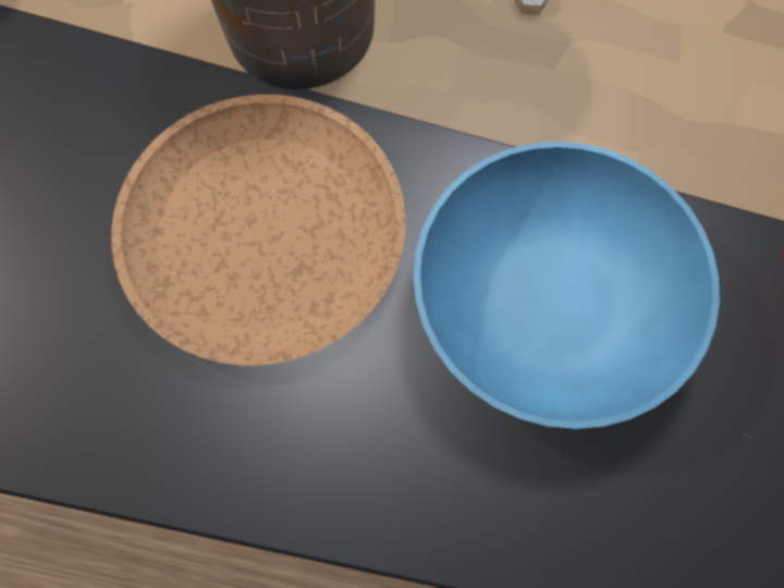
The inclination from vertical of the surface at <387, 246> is 50°.
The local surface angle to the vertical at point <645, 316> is 57°.
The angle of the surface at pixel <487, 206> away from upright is 42°.
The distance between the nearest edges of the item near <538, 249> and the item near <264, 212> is 1.7 cm.
